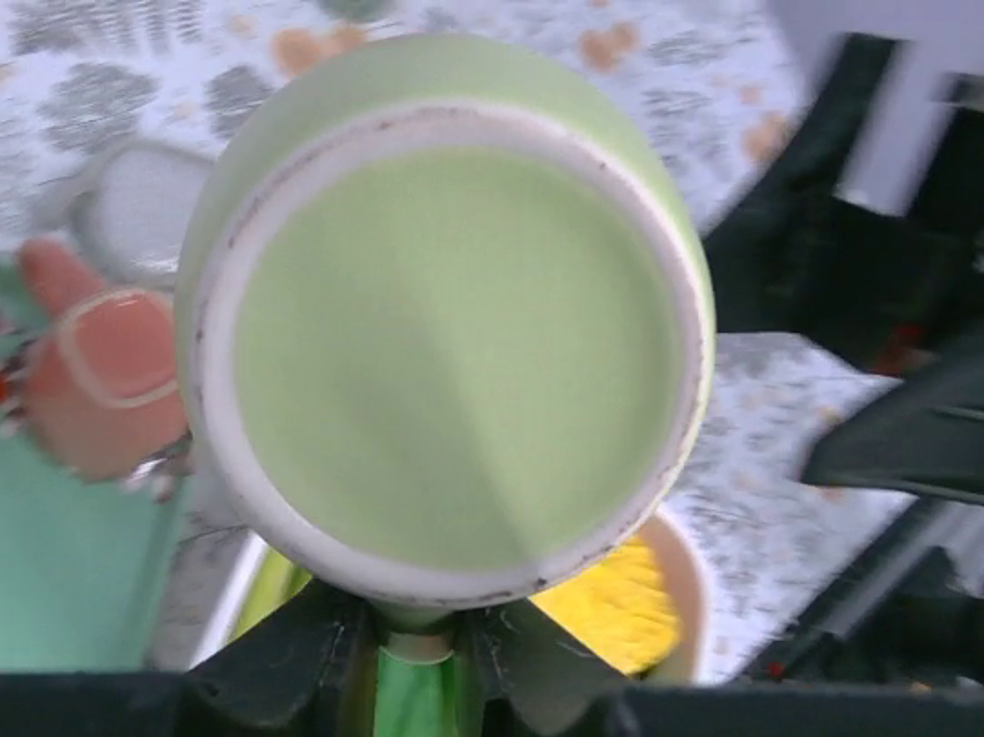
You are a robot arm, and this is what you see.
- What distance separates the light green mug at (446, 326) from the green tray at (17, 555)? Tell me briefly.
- About 36.9 centimeters.
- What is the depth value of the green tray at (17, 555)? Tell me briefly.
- Roughly 37.9 centimeters.
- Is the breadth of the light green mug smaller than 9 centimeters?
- yes
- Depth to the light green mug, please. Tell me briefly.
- 7.7 centimeters from the camera.
